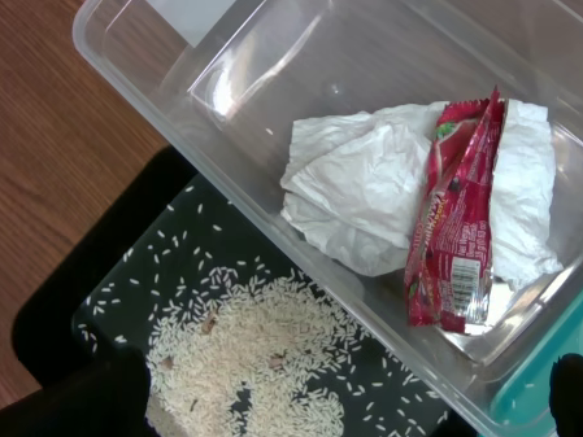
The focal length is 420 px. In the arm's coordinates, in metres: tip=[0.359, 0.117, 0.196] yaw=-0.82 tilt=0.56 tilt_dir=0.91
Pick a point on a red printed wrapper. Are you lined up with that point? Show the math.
Red printed wrapper: pixel (449, 253)
Where the gripper would land: (371, 316)
Offset right in the picture ≈ 0.042 m
Offset up in the picture ≈ 0.030 m
Picture right, in the arm's axes = (cos(yaw), sin(yaw)) = (cos(-0.82), sin(-0.82)) = (0.682, -0.731)
Picture up, in the arm's axes = (-sin(yaw), cos(yaw)) = (0.731, 0.682)
Move = offset right * picture right + offset up * picture up = 0.042 * (0.682, -0.731) + 0.030 * (0.731, 0.682) = (0.051, -0.010) m
Target = tip + move = (0.359, 0.117) + (0.051, -0.010) = (0.410, 0.107) m
Distance to move = sqrt(0.051^2 + (-0.010)^2) = 0.052 m
Lined up (within 0.02 m)? 0.052 >= 0.02, so no
